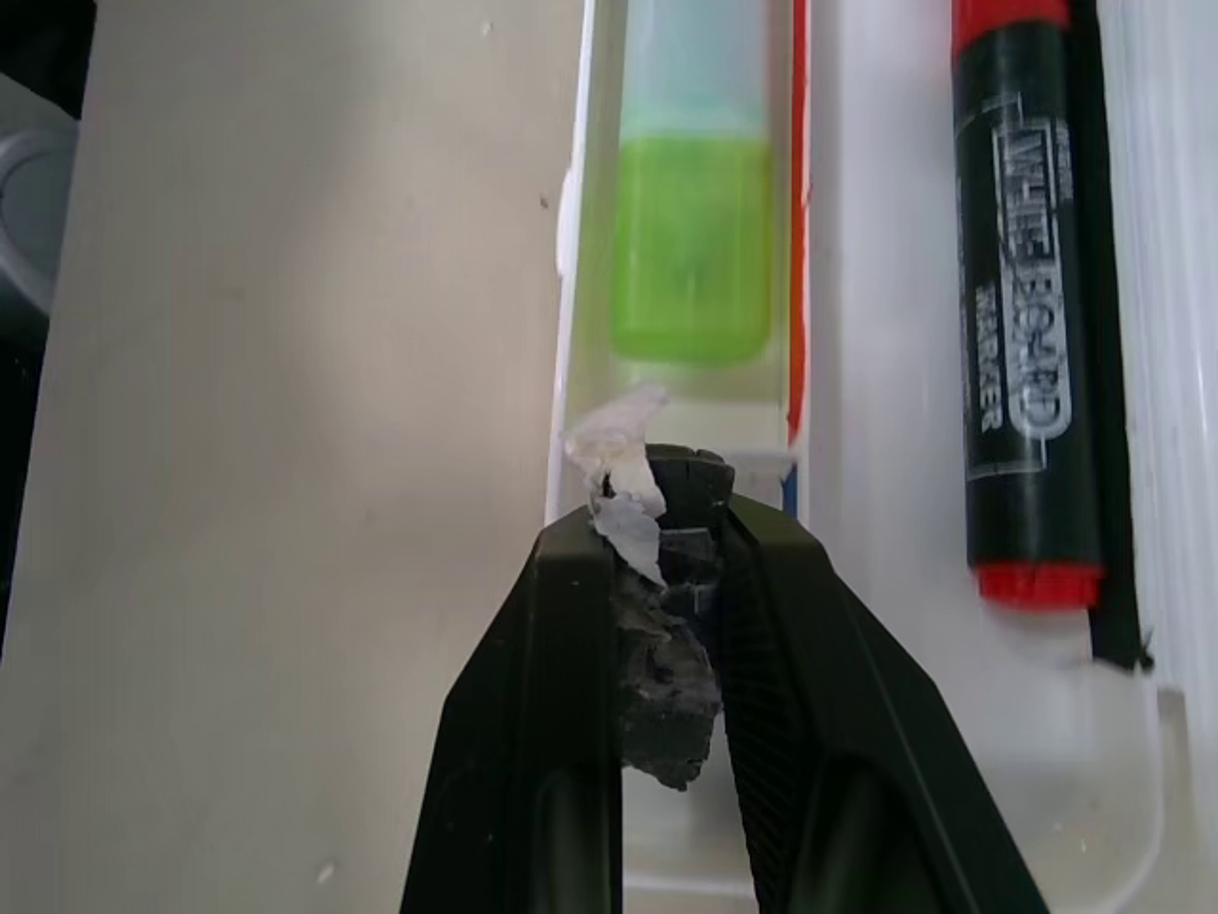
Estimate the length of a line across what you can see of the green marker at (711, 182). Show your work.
Real size: about 2.6 cm
Opposite edges: (619, 182), (771, 182)
Size in the image = 771 - 619 = 152 px
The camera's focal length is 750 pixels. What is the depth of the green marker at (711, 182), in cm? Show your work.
Distance from the camera = focal length * real size / size in the image = 750 * 2.6 / 152 = 12.8 cm
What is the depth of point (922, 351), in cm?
13.0
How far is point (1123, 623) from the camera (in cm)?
11.0
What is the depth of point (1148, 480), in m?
0.112
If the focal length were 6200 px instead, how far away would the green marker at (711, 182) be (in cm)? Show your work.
Distance from the camera = focal length * real size / size in the image = 6200 * 2.6 / 152 = 106.1 cm
